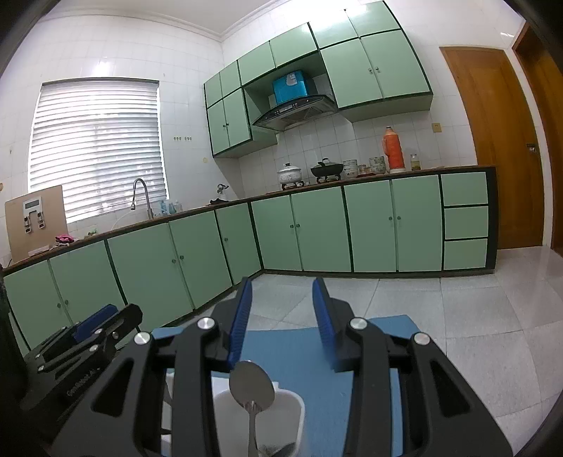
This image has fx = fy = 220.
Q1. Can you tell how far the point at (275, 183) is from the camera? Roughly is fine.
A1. About 2.5 meters

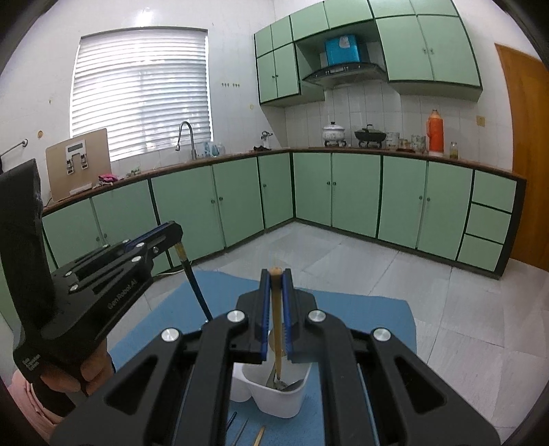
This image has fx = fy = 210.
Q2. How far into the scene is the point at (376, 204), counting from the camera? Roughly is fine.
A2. About 1.6 meters

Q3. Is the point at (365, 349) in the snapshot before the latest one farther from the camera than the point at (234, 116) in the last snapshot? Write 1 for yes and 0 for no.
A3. 0

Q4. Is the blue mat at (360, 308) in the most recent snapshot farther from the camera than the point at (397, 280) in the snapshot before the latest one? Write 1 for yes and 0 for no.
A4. 0

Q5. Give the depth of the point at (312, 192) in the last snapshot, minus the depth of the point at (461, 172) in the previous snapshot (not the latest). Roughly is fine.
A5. 1.0 meters

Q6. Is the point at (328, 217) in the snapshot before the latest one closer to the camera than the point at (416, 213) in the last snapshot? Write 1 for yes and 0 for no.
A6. 0

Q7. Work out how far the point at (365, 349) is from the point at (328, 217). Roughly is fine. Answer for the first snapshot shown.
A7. About 1.6 meters

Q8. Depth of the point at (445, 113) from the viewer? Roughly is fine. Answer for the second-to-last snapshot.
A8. About 1.3 meters

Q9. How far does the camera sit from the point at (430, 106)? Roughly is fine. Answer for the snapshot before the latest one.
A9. About 1.4 meters

